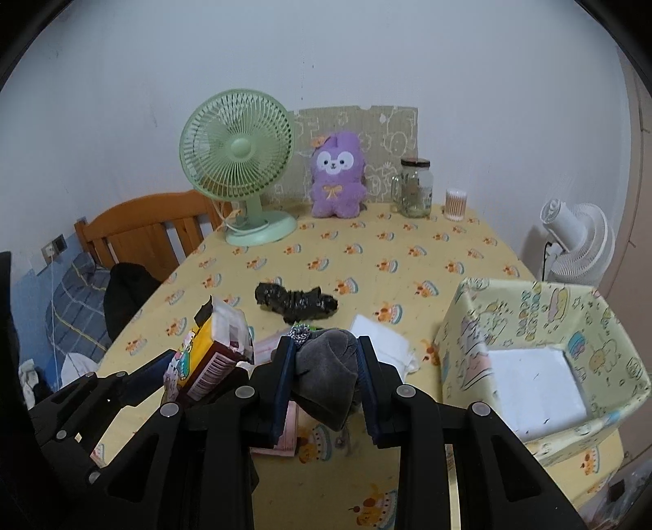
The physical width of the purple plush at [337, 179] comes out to 12.9 cm.
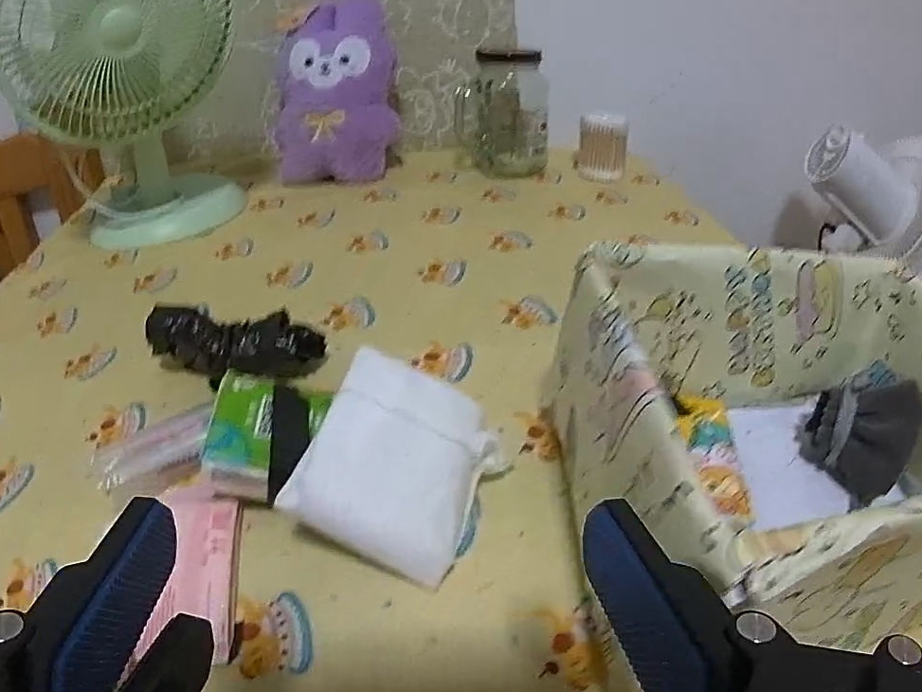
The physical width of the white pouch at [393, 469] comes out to 7.2 cm.
